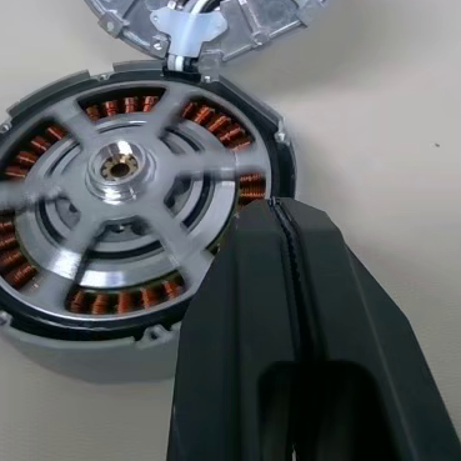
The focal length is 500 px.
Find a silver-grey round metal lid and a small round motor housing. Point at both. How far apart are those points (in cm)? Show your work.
Silver-grey round metal lid: pixel (282, 4), depth ≈ 14.6 cm
Small round motor housing: pixel (90, 210), depth ≈ 12.8 cm
Offset in the image plane ≈ 7.9 cm
Depth offset = 14.6 - 12.8 = 1.8 cm
Straight-line distance = √(offset in the image plane² + depth offset²) = √(7.9² + 1.8²) = 8.1 cm
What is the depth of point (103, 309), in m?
0.112
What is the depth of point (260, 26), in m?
0.149
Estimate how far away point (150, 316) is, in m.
0.108
